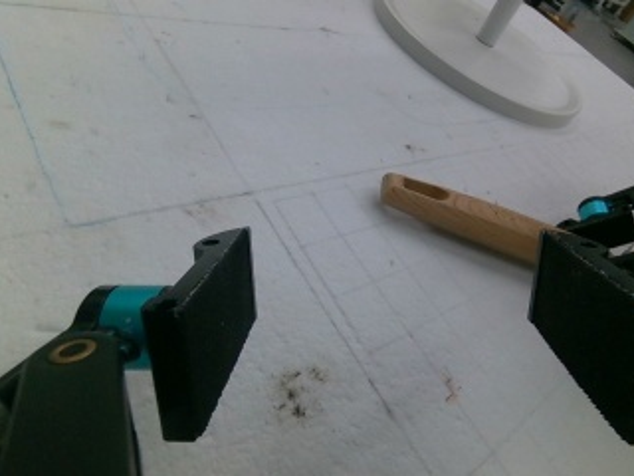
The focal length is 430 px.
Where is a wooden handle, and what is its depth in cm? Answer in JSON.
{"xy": [490, 225], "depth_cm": 20.3}
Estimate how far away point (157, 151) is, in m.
0.167
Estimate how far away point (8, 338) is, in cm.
10.9
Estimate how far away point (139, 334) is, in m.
0.072
